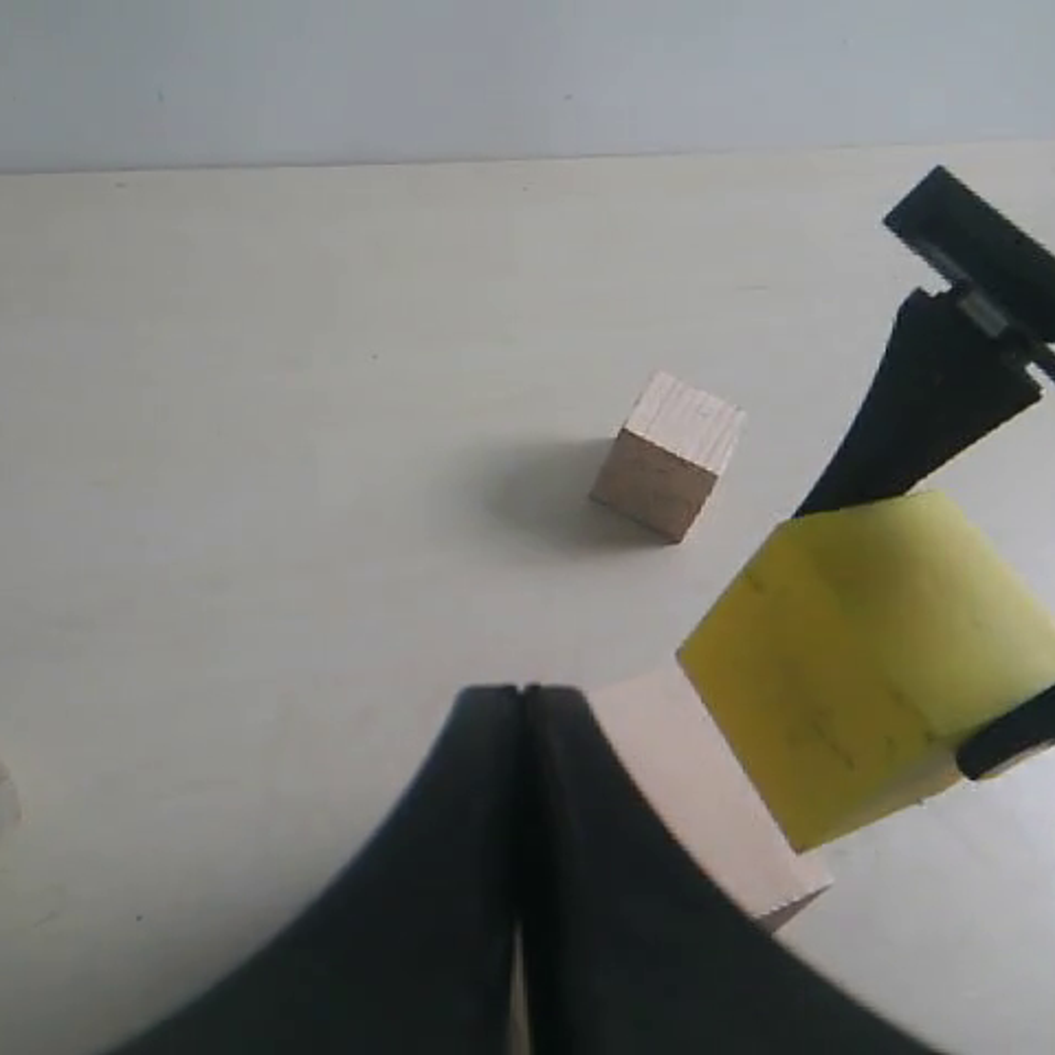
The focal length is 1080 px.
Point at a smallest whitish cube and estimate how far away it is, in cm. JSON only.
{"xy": [678, 440], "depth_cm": 47.9}
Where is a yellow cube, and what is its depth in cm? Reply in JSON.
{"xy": [878, 631], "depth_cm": 24.3}
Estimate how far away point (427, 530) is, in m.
0.479
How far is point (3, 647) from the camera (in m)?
0.393
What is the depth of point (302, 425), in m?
0.503
